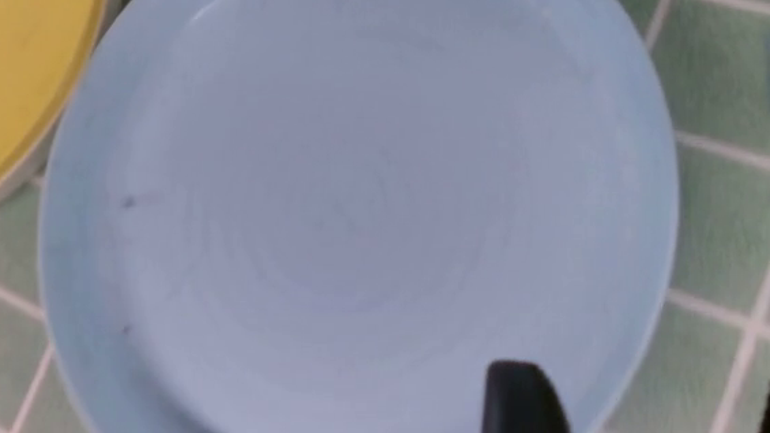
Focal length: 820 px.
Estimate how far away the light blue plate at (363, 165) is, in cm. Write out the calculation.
Actual size ≈ 19.4 cm
Edges: (45, 196), (676, 196)
Size in pixels = 676 - 45 = 631 px
Distance from the camera = focal length × actual size / size in pixels = 820 × 19.4 / 631 = 25.2 cm
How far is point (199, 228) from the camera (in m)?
0.27
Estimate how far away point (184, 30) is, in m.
0.29
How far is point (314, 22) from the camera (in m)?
0.28
